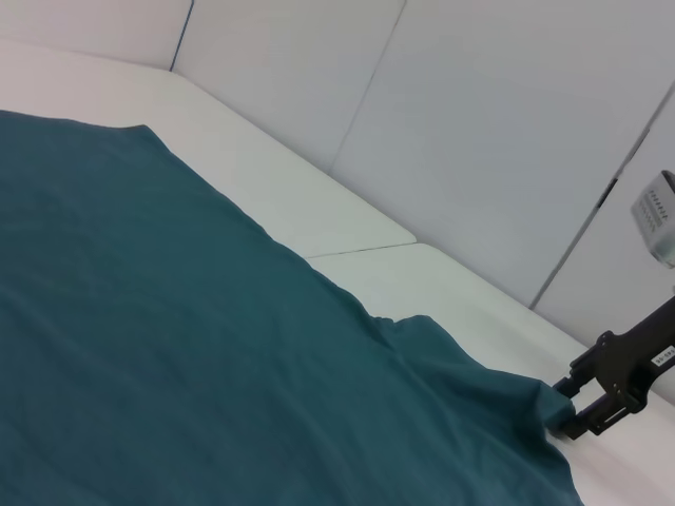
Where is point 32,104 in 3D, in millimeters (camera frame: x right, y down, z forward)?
(-345, -176, 751)

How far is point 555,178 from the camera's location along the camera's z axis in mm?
836

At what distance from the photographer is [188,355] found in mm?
455

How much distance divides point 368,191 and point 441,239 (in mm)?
142

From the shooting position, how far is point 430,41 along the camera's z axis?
0.910 meters

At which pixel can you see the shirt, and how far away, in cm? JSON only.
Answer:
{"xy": [159, 349], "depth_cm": 44.9}

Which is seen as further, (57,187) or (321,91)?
(321,91)

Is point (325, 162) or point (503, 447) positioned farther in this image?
point (325, 162)

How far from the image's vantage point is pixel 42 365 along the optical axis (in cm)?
38.7

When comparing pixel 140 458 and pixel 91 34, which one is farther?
pixel 91 34

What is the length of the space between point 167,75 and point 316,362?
2.557ft

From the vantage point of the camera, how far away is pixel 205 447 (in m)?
0.383

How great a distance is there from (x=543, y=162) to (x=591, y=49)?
0.146m

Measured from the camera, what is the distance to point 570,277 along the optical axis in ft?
2.751

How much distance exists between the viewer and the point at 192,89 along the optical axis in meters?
1.124

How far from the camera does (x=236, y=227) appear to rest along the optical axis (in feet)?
2.254

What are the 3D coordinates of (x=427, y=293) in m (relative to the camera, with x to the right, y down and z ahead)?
(0.115, 0.043, 0.760)

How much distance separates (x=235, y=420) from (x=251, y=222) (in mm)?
330
